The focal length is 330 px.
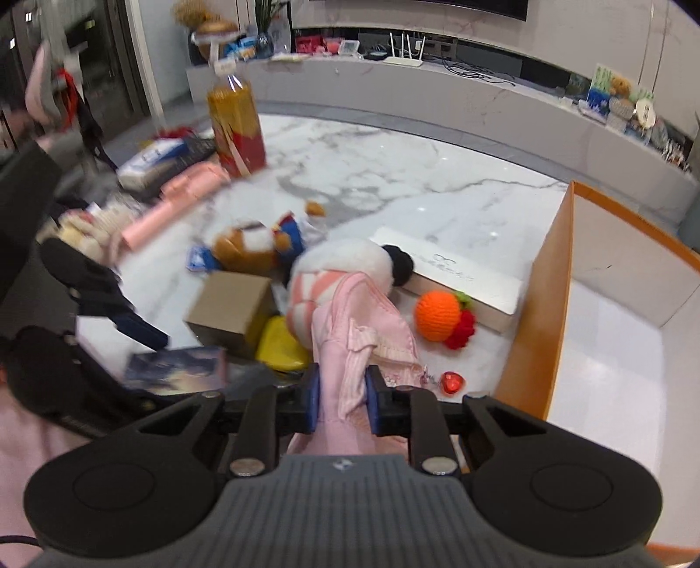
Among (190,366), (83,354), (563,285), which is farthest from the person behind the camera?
(190,366)

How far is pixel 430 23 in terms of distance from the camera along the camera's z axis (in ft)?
4.086

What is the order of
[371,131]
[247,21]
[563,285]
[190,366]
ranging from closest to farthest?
[563,285]
[190,366]
[371,131]
[247,21]

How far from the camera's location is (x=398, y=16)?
1.280 m

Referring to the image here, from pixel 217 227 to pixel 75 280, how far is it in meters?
0.235

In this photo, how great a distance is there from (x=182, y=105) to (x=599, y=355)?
2817 mm

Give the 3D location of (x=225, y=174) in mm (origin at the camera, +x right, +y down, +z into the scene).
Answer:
(-170, -172, 424)

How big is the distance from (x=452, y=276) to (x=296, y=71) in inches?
73.03

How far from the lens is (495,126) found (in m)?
1.343

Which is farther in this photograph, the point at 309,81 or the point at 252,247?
the point at 309,81

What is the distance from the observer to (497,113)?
4.223ft

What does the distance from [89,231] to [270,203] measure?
9.58 inches

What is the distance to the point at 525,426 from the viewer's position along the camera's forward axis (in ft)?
0.223

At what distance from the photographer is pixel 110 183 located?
1083 millimetres

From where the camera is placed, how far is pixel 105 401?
0.128 m

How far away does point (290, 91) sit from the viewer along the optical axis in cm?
168.5

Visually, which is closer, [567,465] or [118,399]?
[567,465]

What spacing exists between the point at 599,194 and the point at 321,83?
5.867ft

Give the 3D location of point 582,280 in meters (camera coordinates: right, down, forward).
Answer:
(0.259, -0.016, 0.289)

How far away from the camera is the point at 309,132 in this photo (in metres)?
0.548

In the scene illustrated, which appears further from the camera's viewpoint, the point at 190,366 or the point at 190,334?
the point at 190,334

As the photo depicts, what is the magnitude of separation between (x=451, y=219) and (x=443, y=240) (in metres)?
0.044

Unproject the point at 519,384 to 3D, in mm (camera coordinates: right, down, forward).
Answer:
(113, 57, 184)
